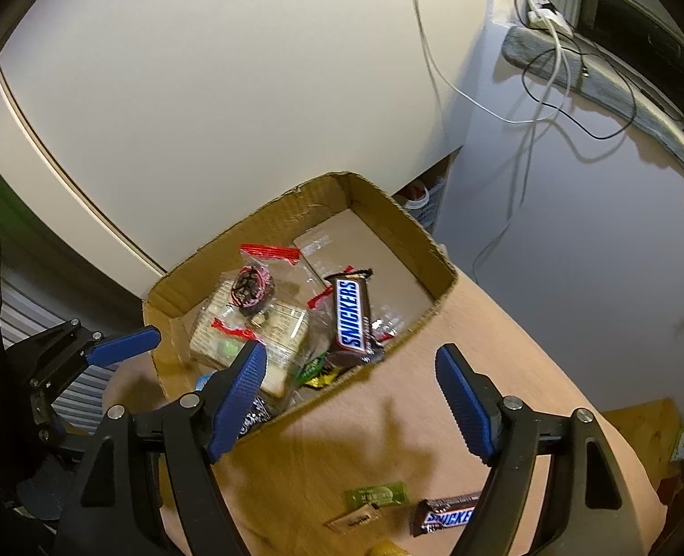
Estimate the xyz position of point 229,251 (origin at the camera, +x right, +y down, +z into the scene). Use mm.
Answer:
(-114, -26, 264)

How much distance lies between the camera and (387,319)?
252 mm

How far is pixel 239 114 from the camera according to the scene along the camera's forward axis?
0.207m

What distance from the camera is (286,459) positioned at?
0.205 meters

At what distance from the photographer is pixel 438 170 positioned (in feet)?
2.092

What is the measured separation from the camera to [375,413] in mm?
218

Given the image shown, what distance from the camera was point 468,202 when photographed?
0.673 metres

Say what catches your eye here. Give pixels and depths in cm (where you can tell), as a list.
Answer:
- small Snickers (448, 515)
- shallow cardboard box (276, 205): 26.2 cm
- green packet (376, 494): 18.1 cm
- brown packet (354, 520)

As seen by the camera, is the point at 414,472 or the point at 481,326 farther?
the point at 481,326

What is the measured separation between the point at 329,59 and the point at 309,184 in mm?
138

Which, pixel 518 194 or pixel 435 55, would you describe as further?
pixel 518 194

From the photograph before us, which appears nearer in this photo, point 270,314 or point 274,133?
point 270,314

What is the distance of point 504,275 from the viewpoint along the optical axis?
719mm

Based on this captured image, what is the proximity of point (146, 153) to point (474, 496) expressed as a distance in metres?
0.400

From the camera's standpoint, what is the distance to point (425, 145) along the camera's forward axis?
455mm

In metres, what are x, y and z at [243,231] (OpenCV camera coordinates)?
(-0.097, -0.046, 0.259)

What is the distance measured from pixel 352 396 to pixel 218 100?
282 mm

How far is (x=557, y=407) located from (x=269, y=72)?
42.0 cm
